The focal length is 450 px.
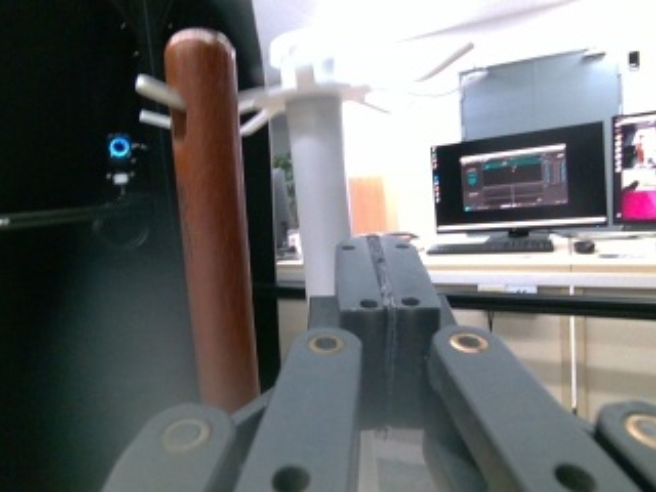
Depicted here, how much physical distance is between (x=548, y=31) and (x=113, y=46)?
3.763m

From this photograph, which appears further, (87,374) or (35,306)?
(87,374)

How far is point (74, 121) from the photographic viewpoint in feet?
4.230

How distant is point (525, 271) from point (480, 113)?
3018 millimetres

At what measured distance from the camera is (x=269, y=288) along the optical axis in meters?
1.309

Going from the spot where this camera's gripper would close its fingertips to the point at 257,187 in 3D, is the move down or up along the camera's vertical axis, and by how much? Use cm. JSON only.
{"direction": "up", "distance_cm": 18.8}

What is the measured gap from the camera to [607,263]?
3.930ft

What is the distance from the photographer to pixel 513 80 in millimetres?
3761

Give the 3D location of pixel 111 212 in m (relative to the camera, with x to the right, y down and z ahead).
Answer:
(-0.656, -0.103, 1.351)

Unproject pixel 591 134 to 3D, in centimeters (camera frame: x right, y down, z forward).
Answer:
(85.2, -36.2, 142.2)

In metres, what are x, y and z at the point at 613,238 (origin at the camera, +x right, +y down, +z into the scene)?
(0.946, -0.024, 1.452)

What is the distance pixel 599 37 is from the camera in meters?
3.651

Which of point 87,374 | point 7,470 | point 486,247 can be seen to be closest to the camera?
point 7,470

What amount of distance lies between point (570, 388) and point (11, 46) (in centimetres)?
180.0

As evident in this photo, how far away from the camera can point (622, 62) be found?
350.9cm

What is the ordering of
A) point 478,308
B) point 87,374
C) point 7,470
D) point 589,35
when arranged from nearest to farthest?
point 478,308
point 7,470
point 87,374
point 589,35

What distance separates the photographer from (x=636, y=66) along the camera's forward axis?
3522mm

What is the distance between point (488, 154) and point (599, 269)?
59.9 centimetres

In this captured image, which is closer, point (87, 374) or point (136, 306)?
point (87, 374)

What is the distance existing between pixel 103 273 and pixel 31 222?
10.63 inches

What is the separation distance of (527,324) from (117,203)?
51.13 inches

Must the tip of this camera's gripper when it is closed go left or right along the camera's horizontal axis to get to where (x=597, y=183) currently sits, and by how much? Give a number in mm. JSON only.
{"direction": "right", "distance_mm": 867}

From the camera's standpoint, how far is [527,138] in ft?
5.033

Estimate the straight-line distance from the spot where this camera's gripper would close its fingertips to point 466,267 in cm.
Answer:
131.4

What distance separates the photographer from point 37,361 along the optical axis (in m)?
1.207

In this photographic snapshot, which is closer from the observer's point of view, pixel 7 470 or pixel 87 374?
pixel 7 470

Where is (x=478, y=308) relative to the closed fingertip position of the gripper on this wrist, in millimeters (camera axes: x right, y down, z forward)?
(334, 135, 899)
